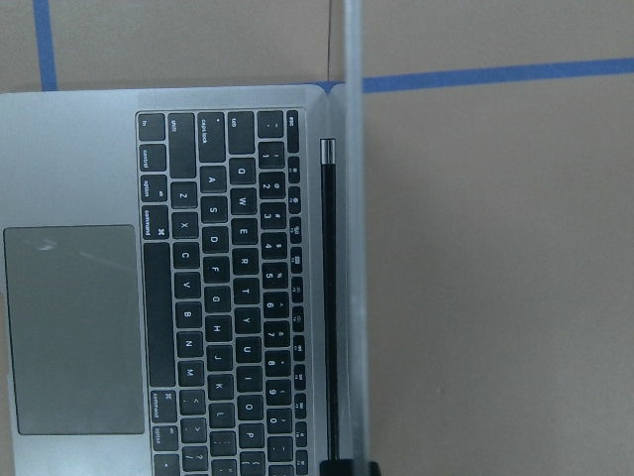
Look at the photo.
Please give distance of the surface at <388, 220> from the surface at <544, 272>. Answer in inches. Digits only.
4.3
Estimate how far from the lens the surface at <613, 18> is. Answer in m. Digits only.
0.298
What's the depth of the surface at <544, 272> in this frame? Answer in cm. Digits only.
30.8
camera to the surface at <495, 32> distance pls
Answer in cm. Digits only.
29.8
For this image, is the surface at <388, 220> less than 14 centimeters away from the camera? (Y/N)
N
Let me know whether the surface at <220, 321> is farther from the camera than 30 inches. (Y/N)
N
